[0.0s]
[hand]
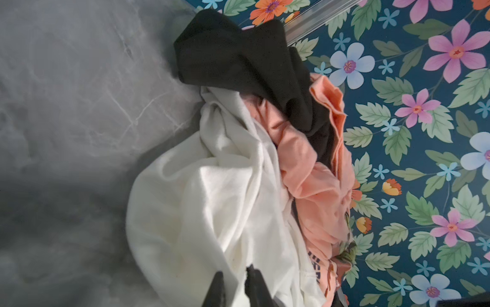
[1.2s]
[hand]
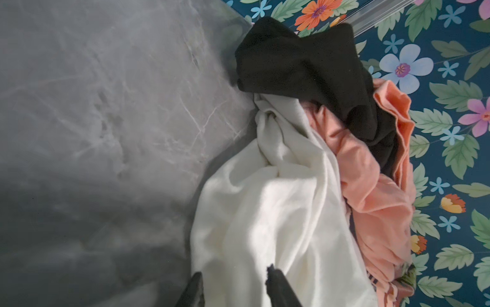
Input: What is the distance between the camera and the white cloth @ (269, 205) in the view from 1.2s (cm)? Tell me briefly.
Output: The depth is 12.1 cm.
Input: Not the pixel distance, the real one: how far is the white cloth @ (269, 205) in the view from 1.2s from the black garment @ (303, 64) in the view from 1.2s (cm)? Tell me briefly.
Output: Somewhere around 10.3 cm.
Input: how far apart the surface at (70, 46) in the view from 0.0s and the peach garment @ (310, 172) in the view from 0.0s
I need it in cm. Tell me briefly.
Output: Just about 18.5 cm.
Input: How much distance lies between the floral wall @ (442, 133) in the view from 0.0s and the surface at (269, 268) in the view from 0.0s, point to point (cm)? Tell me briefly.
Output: roughly 49.1 cm
